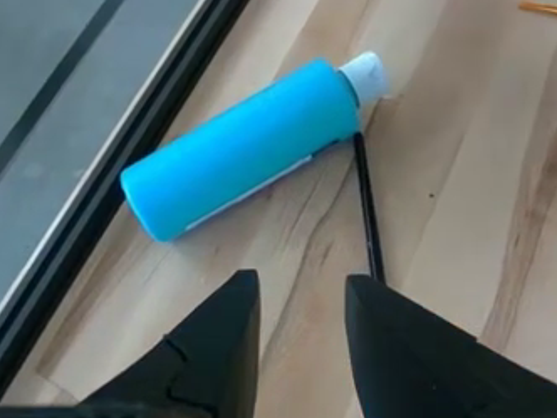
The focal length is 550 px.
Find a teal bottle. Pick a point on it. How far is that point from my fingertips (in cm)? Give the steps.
Where the fingertips would meet: at (303, 294), depth ~ 11.0 cm
Teal bottle: at (245, 150), depth ~ 30.0 cm
Forward = object depth - fingertip depth = 30.0 - 11.0 = 19.0 cm
Right of the fingertips ~ -1.4 cm
Down from the fingertips ~ -4.6 cm
Total distance = sqrt(forward**2 + right**2 + down**2) = sqrt(19.0**2 + (-1.4)**2 + (-4.6)**2) = 19.6 cm
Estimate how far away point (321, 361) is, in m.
0.279
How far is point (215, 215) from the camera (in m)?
0.334
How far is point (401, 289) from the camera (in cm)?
28.4
